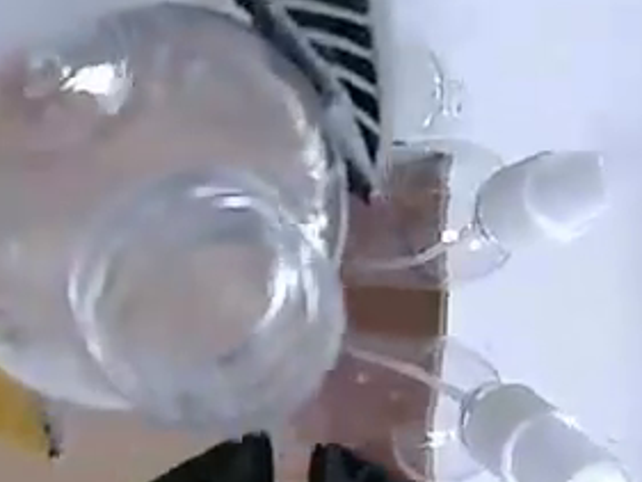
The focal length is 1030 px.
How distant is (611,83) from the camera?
44.4cm

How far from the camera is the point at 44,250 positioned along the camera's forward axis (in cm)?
10.1

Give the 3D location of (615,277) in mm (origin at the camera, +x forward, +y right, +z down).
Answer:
(456, 129, 16)

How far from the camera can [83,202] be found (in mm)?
100

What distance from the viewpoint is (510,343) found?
0.420 metres

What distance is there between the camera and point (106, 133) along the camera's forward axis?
0.331 ft

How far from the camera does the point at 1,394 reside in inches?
4.46

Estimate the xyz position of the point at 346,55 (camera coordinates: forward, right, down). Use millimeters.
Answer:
(115, 3, -21)

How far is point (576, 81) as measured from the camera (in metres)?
0.431

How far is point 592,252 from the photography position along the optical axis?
1.461ft

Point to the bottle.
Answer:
(154, 227)
